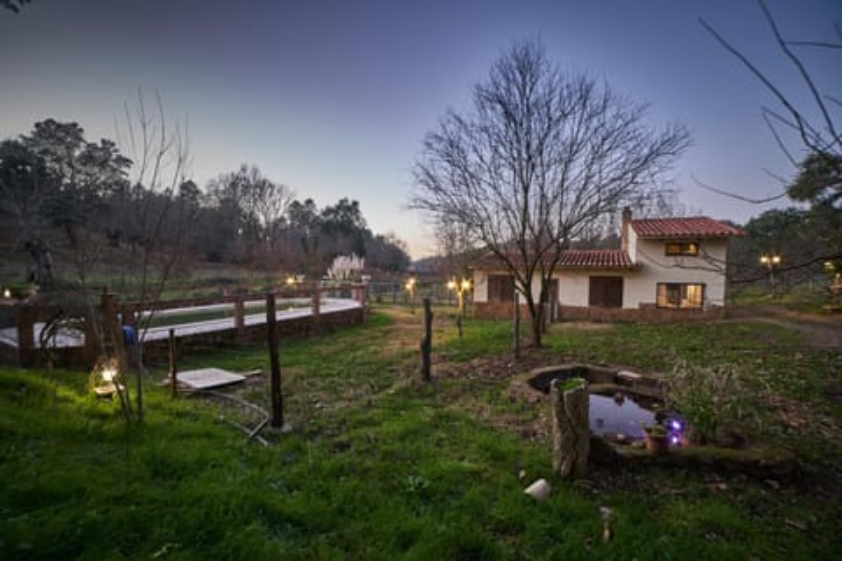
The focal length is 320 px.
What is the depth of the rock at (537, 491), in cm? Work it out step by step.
Endpoints: (526, 495), (546, 479)
Physical size: about 22.3 cm
Size in pixels = sqrt((546 - 526)^2 + (495 - 479)^2) = 26 px
Distance from the camera = focal length * physical size / size in pixels = 320 * 22.3 / 26 = 274.5 cm
